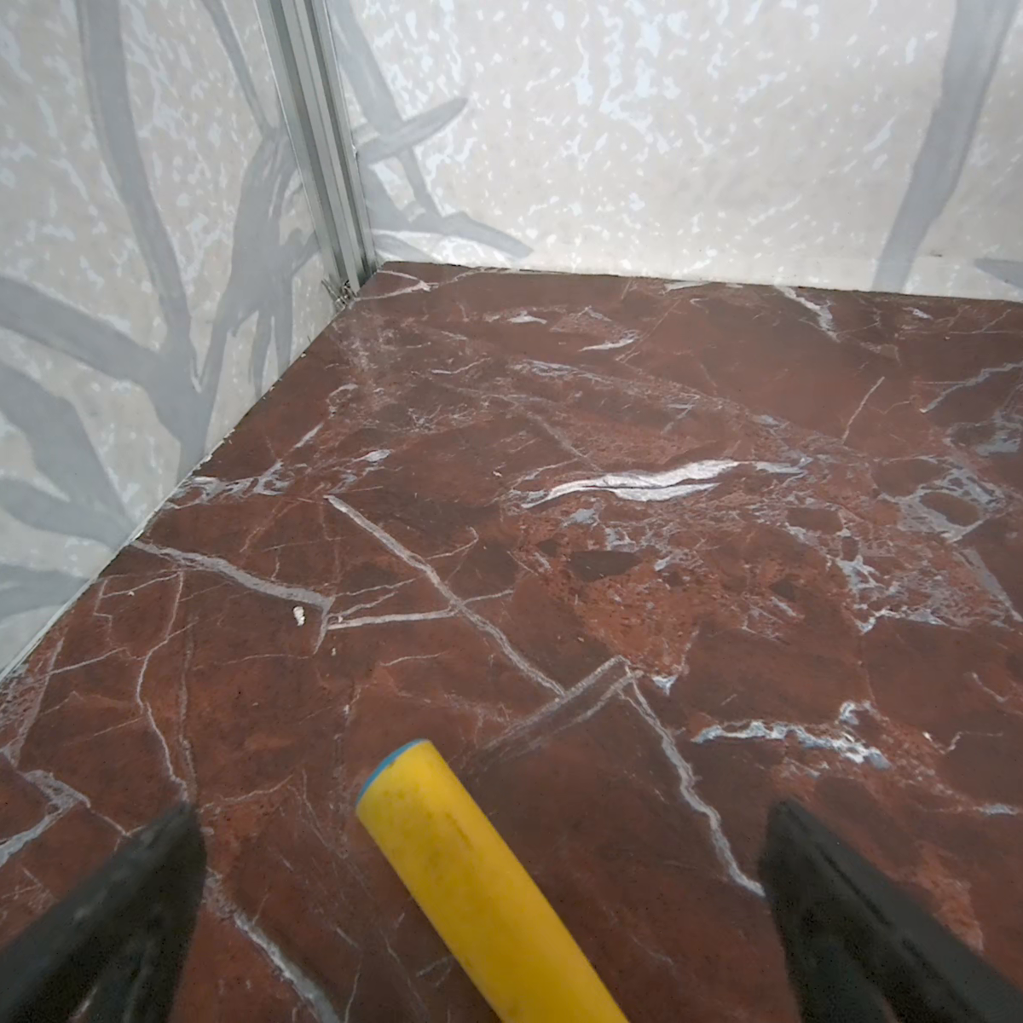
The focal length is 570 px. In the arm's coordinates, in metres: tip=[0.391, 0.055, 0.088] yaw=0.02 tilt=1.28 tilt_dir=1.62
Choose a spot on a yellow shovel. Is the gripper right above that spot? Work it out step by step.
Yellow shovel: pixel (470, 893)
Going straight down, the gripper lands at: (500, 932)
Offset right in the picture ≈ -0.007 m
Offset up in the picture ≈ 0.007 m
Picture right, in the arm's axes = (cos(yaw), sin(yaw)) = (cos(0.02), sin(0.02)) = (1.000, 0.020)
Picture up, in the arm's axes = (-sin(yaw), cos(yaw)) = (-0.020, 1.000)
Move = offset right × picture right + offset up × picture up = -0.007 × (1.000, 0.020) + 0.007 × (-0.020, 1.000) = (-0.007, 0.007) m
Goal = tip + move = (0.391, 0.055) + (-0.007, 0.007) = (0.384, 0.062) m
Length of the move = √((-0.007)² + 0.007²) = 0.010 m
Lined up (within 0.02 m)? 0.010 < 0.02, so yes
